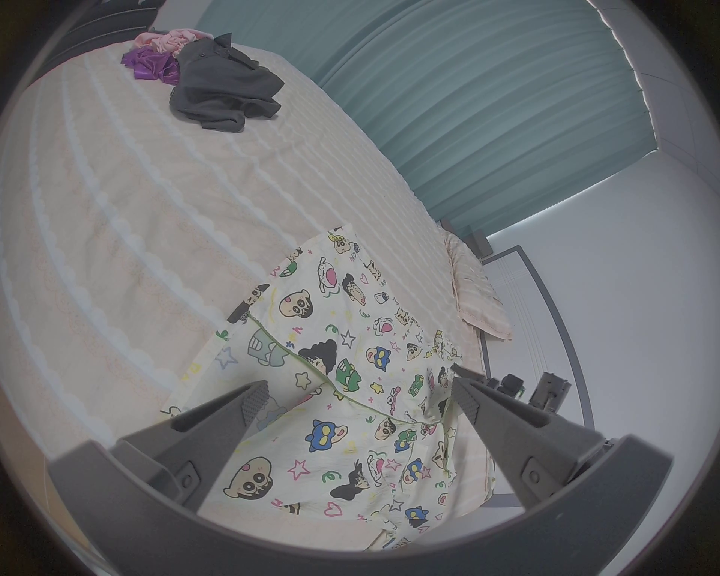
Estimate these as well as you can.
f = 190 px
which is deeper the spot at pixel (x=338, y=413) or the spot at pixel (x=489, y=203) the spot at pixel (x=489, y=203)
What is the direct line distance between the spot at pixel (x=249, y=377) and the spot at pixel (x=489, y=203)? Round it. approx. 71in
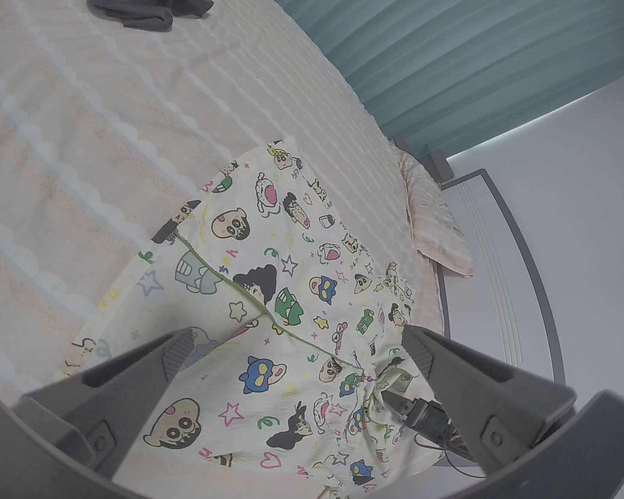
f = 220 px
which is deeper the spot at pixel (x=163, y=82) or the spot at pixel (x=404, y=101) the spot at pixel (x=404, y=101)
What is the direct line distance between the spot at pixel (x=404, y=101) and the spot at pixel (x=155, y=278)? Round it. approx. 64in
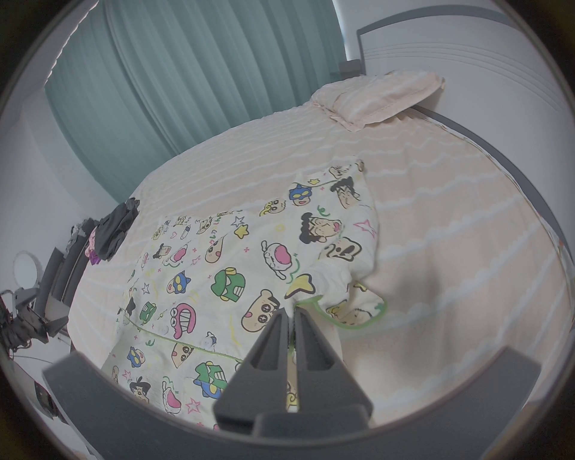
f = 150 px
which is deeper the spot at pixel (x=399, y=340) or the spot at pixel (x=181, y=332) the spot at pixel (x=181, y=332)
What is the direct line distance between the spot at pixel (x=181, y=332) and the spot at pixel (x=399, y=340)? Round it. approx. 10in
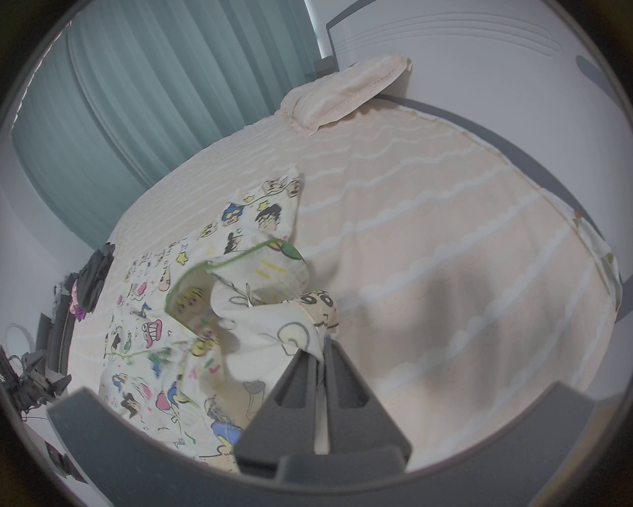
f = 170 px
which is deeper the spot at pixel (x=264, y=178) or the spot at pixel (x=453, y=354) the spot at pixel (x=264, y=178)
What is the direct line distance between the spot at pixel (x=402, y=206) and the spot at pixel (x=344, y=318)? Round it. approx. 6in
